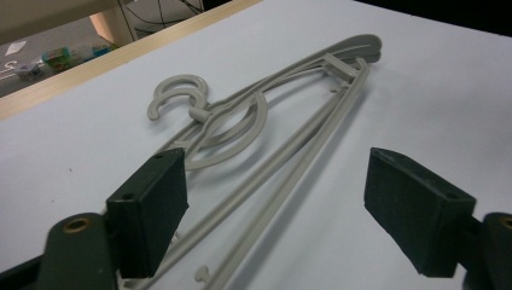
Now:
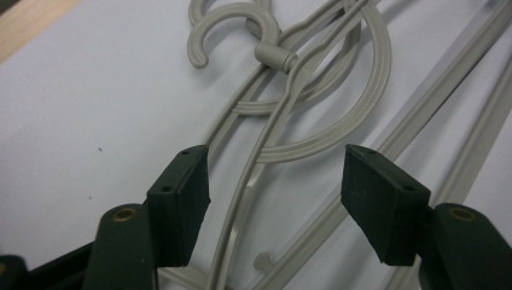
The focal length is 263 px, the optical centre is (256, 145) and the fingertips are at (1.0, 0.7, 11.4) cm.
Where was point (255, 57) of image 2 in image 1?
[189, 115]
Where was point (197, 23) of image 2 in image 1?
[157, 97]
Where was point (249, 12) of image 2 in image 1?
[191, 92]
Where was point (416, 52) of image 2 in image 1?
[290, 119]
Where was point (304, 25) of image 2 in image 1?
[224, 102]
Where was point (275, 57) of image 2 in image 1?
[202, 115]
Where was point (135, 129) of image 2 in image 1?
[100, 158]
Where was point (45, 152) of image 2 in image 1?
[24, 172]
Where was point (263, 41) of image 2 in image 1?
[195, 106]
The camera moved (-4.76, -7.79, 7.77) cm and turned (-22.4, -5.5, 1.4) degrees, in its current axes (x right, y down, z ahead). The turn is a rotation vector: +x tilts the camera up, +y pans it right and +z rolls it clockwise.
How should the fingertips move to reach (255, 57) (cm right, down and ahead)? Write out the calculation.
Same point in image 1: (189, 115)
Lens distortion: small
Corrected for the turn = (189, 115) rotated by (22.4, 5.5, -1.4) degrees = (207, 3)
Parallax in y = 3 - 57 = -54 px
Pixels from centre = 3 - 145 = -142 px
Depth = (focal length * move down - pixels from centre * move ahead) / parallax = (263 * (-7.79) - (-142) * 7.77) / (-54) = (-2048.77 - (-1103.34)) / (-54) = -945.43 / (-54) = 17.5 cm
Right of the camera = (x - centre x) * depth / focal length = (255 - 256) * 17.5 / 263 = -0.1 cm
Down from the camera = (y - centre y) * depth / focal length = (57 - 145) * 17.5 / 263 = -5.9 cm
From the fingertips = (right, down, depth) - fingertips = (-0.1, -5.9, 17.5) - (1.0, 0.7, 11.4) = (-1.1, -6.6, 6.1) cm
Between the fingers? no
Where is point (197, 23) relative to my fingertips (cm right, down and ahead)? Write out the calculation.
Same point in image 1: (157, 97)
Lens distortion: small
Corrected for the turn = (157, 97) rotated by (22.4, 5.5, -1.4) degrees = (169, -17)
Parallax in y = -17 - 23 = -40 px
Pixels from centre = -17 - 145 = -162 px
Depth = (focal length * move down - pixels from centre * move ahead) / parallax = (263 * (-7.79) - (-162) * 7.77) / (-40) = (-2048.77 - (-1258.74)) / (-40) = -790.03 / (-40) = 19.8 cm
Right of the camera = (x - centre x) * depth / focal length = (197 - 256) * 19.8 / 263 = -4.4 cm
Down from the camera = (y - centre y) * depth / focal length = (23 - 145) * 19.8 / 263 = -9.2 cm
From the fingertips = (right, down, depth) - fingertips = (-4.4, -9.2, 19.8) - (1.0, 0.7, 11.4) = (-5.4, -9.9, 8.4) cm
Between the fingers? no
